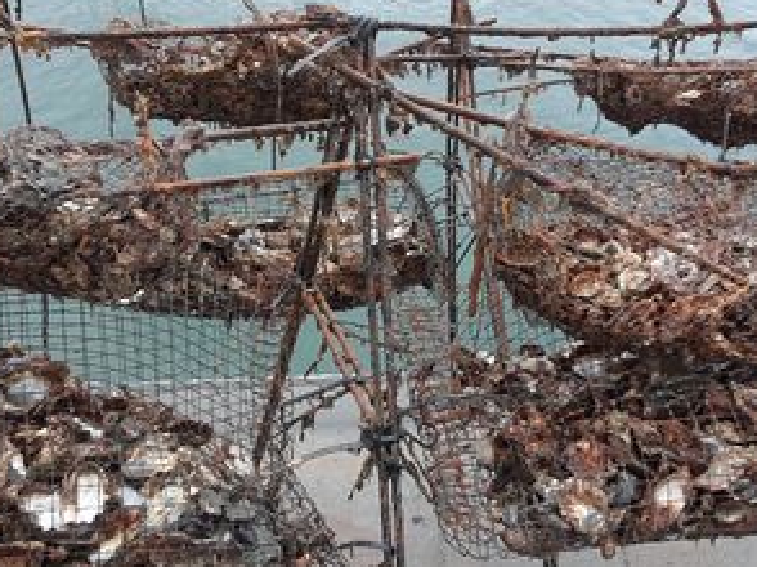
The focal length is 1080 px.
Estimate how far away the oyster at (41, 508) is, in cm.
277.7
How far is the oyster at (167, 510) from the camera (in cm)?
281.4
